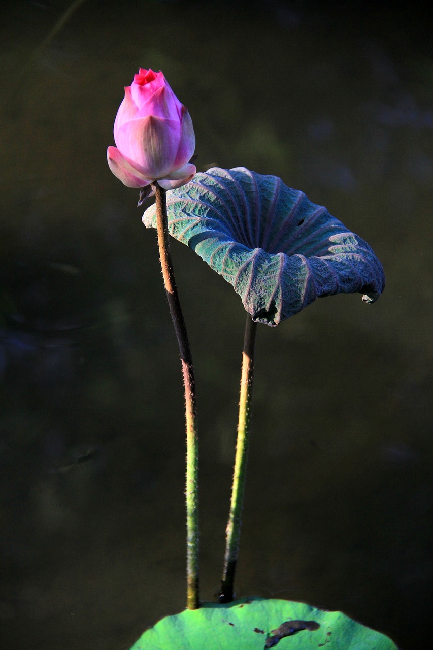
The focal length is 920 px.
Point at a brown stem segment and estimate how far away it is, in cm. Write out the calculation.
Location: (190, 406)
Opposite edges: (158, 185), (197, 608)
Apparent span = √((197 - 158)² + (608 - 185)²) = 425 px
Actual span ≈ 41.2 cm
Depth = focal length × actual span / apparent span = 920 × 41.2 / 425 = 89.2 cm
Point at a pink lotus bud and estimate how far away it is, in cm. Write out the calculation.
Location: (152, 135)
Opposite edges: (148, 70), (153, 192)
Apparent span = √((153 - 148)² + (192 - 70)²) = 122 px
Actual span ≈ 10.2 cm
Depth = focal length × actual span / apparent span = 920 × 10.2 / 122 = 76.9 cm
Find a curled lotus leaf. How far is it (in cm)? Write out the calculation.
Location: (270, 241)
Opposite edges: (168, 196), (381, 292)
Apparent span = √((381 - 168)² + (292 - 196)²) = 234 px
Actual span ≈ 22.4 cm
Depth = focal length × actual span / apparent span = 920 × 22.4 / 234 = 88.1 cm
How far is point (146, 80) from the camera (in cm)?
77.4
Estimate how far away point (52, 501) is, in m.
1.180
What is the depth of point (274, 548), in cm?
115.9
